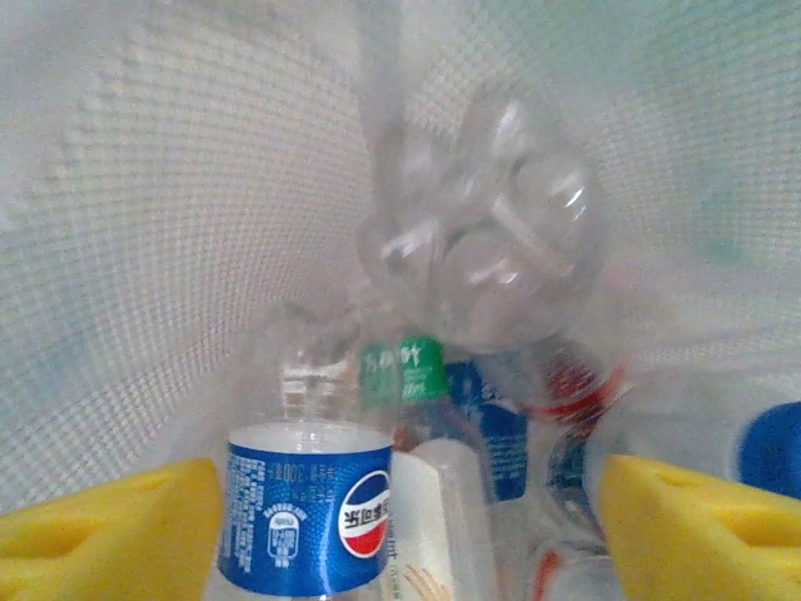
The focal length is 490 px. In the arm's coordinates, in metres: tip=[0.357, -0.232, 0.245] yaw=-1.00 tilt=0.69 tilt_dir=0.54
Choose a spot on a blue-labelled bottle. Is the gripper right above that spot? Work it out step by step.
Blue-labelled bottle: at (308, 507)
Where the gripper would land: (402, 452)
Error right in the image ≈ -0.029 m
Error up in the image ≈ -0.014 m
Image right, in the arm's axes = (cos(yaw), sin(yaw)) = (cos(-1.00), sin(-1.00)) = (0.540, -0.841)
Image up, in the arm's axes = (-sin(yaw), cos(yaw)) = (0.841, 0.540)
Move = error right · image right + error up · image up = -0.029 · (0.540, -0.841) + (-0.014) · (0.841, 0.540) = (-0.027, 0.017) m
New position = tip + move = (0.357, -0.232) + (-0.027, 0.017) = (0.330, -0.215) m
Distance to move = √((-0.027)² + 0.017²) = 0.032 m
Lined up (within 0.02 m)? 0.032 ≥ 0.02, so no
